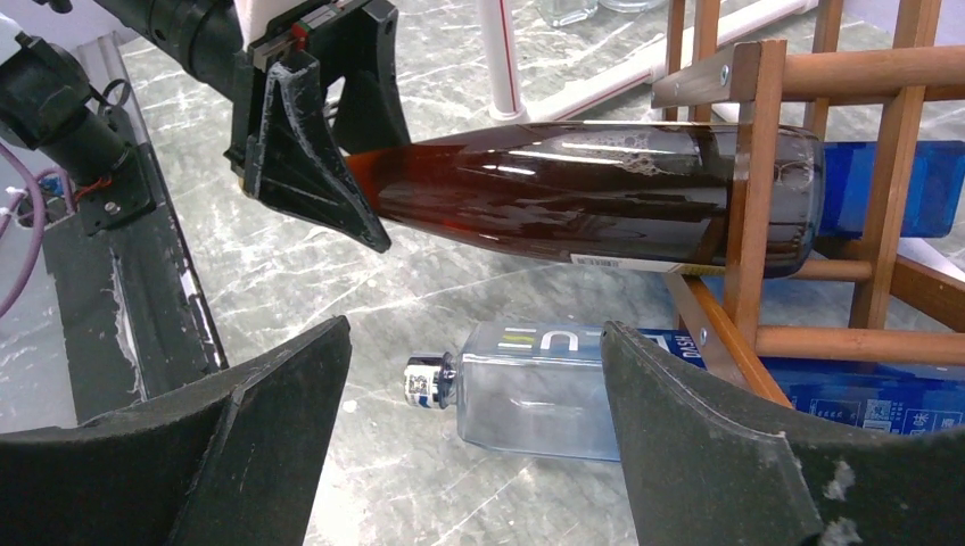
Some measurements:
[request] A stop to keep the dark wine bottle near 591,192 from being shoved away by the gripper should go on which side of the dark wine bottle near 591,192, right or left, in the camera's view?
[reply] Right.
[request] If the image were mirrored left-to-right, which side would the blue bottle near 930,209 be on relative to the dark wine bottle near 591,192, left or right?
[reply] Left.
